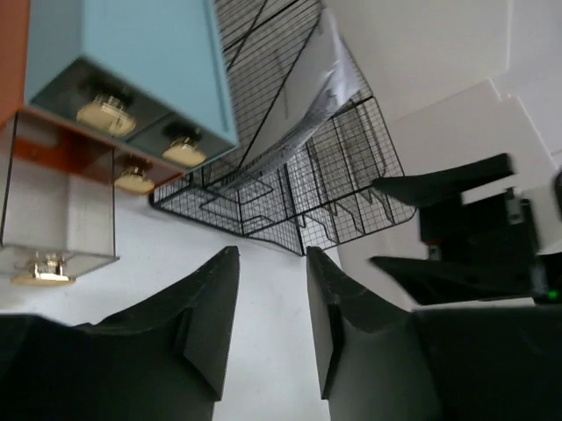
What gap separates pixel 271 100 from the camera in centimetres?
48.6

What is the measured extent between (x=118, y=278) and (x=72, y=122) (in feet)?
0.52

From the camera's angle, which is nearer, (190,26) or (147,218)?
(190,26)

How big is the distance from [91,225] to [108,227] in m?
0.02

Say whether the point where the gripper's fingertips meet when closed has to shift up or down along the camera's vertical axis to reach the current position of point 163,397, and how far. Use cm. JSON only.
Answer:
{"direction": "down", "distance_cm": 1.8}

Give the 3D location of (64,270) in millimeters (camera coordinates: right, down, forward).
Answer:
(-166, 42, 258)

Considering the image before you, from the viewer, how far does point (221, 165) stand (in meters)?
0.49

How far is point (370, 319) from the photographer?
0.07 meters

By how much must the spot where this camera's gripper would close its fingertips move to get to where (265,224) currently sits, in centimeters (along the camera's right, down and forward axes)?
(-2.7, 0.0, 49.4)

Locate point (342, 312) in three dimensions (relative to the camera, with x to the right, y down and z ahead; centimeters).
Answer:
(1.3, 2.1, 7.5)

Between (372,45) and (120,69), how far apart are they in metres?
0.62

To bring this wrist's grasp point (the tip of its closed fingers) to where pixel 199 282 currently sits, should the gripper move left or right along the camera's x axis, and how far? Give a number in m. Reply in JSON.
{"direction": "left", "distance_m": 0.018}

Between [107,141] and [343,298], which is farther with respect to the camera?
[107,141]

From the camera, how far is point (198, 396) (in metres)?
0.08

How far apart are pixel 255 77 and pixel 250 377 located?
43.3 centimetres

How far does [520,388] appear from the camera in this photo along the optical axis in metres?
0.03

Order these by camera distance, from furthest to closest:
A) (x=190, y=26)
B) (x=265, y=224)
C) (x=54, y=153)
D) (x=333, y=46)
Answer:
(x=265, y=224)
(x=333, y=46)
(x=190, y=26)
(x=54, y=153)

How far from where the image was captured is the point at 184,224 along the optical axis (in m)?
0.46

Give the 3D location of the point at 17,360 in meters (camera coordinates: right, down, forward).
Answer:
(-0.025, 0.014, 0.032)

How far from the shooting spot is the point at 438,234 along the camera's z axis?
329 mm

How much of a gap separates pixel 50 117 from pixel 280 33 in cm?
38.1

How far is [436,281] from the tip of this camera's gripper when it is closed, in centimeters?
19.7

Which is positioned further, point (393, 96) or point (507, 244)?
point (393, 96)

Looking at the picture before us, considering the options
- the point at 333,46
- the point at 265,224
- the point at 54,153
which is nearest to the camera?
the point at 54,153

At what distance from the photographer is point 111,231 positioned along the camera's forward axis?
1.169 ft

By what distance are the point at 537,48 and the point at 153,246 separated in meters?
0.95

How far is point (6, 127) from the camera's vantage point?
0.847 feet
